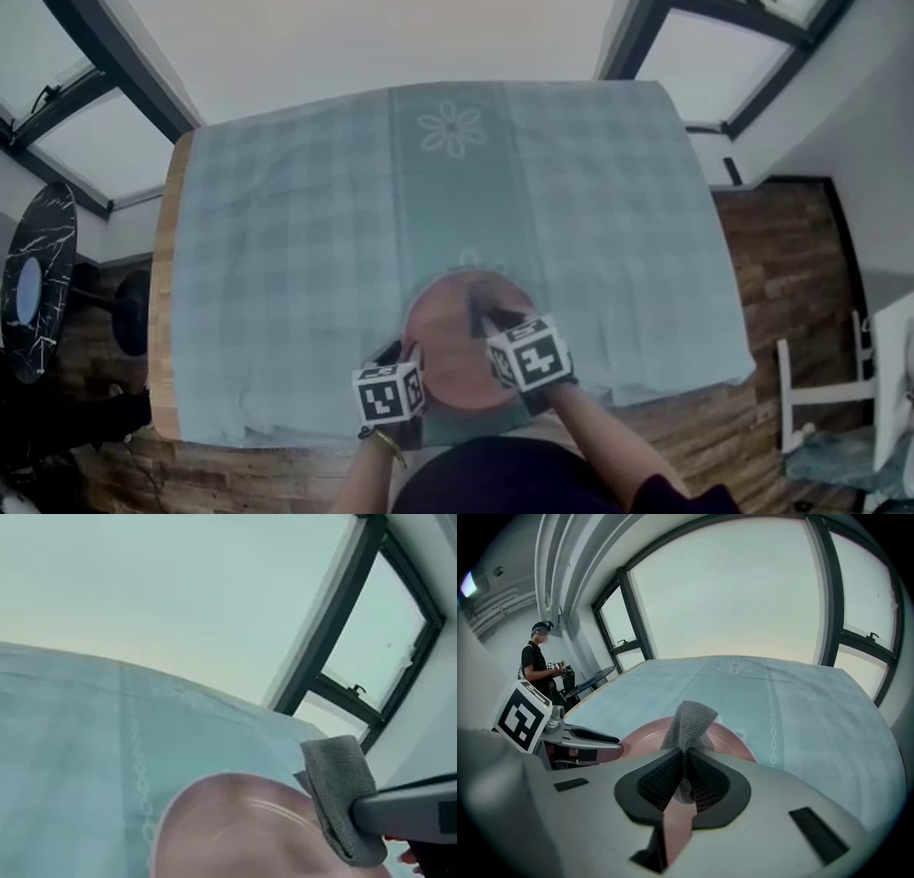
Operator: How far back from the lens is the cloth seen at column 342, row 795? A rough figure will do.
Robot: 15 cm.
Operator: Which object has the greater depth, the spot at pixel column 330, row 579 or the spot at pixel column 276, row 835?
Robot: The spot at pixel column 330, row 579.
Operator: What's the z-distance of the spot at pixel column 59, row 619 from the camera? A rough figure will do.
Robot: 69 cm.
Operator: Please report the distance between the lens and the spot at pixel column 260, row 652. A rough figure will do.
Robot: 104 cm.
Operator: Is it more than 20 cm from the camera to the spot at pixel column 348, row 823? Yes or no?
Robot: No.
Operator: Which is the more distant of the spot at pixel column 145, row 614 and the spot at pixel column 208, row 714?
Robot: The spot at pixel column 145, row 614.
